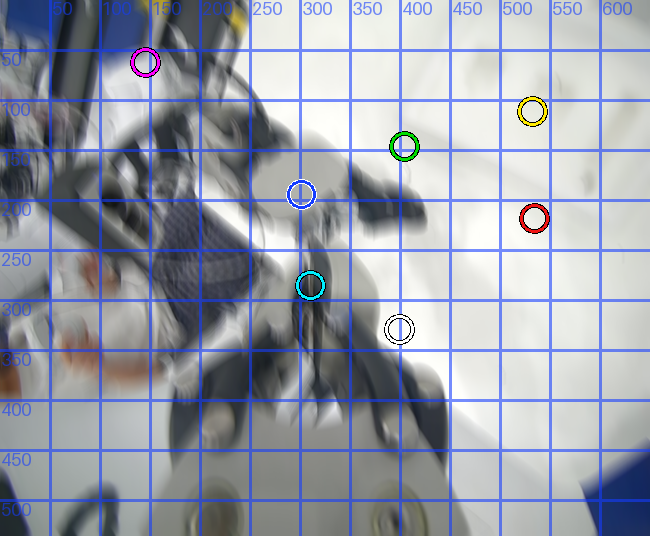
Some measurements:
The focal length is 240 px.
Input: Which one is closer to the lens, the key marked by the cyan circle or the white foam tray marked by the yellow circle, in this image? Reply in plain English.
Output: Comparing the key marked by the cyan circle and the white foam tray marked by the yellow circle, the smaller distance from the camera belongs to the key.
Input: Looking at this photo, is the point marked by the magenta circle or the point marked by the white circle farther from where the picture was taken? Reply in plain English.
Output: Between the point marked by the magenta circle and the point marked by the white circle, the one lying at greater depth is the point marked by the white circle.
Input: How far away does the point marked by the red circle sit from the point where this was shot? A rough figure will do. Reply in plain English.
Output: Along the camera's viewing axis, the point marked by the red circle is 13 inches out.
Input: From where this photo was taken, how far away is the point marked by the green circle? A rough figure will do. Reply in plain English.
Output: The z-distance from the camera to the point marked by the green circle is 15 inches.
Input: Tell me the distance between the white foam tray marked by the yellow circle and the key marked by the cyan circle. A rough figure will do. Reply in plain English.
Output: Measured in 3D, the distance from the white foam tray marked by the yellow circle to the key marked by the cyan circle is 16 inches.
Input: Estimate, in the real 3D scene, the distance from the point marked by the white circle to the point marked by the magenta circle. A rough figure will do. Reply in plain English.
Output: distance from the point marked by the white circle to the point marked by the magenta circle is roughly 20 inches
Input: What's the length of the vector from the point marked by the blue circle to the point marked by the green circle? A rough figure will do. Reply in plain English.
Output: The distance from the point marked by the blue circle to the point marked by the green circle is 13 inches.
